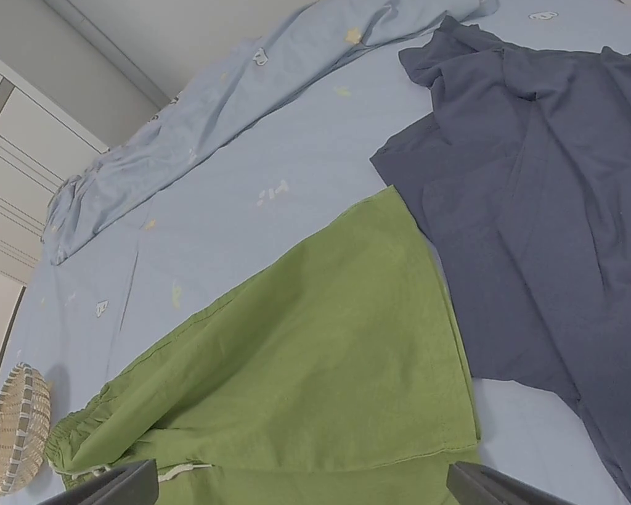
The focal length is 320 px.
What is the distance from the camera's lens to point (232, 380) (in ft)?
0.941

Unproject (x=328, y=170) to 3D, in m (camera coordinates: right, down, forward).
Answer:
(0.017, -0.106, 0.416)

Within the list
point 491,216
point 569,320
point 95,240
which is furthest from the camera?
point 95,240

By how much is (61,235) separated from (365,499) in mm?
1101

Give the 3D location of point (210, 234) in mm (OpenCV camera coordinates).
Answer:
(-156, -30, 467)

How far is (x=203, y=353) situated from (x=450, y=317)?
0.218 meters

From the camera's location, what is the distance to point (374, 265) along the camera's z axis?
0.926 feet

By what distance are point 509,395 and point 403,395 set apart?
76 mm

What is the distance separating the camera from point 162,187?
2.177 feet

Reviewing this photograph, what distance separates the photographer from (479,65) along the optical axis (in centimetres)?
34.9

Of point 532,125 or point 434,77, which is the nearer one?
point 532,125

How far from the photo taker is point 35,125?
3.258ft

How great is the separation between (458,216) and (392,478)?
0.738 ft

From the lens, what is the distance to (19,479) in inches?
12.71

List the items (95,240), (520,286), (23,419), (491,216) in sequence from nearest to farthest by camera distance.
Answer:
(520,286) < (491,216) < (23,419) < (95,240)

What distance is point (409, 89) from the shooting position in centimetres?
43.9

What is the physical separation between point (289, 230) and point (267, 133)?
0.825 feet

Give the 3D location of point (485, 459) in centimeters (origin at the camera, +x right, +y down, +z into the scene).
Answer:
(11.9, 13.3, 17.3)

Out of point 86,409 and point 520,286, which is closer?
point 520,286

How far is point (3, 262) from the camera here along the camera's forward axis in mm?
1520

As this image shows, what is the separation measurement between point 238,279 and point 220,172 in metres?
0.261

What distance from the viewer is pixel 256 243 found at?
40.3 cm

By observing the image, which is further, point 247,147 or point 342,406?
point 247,147
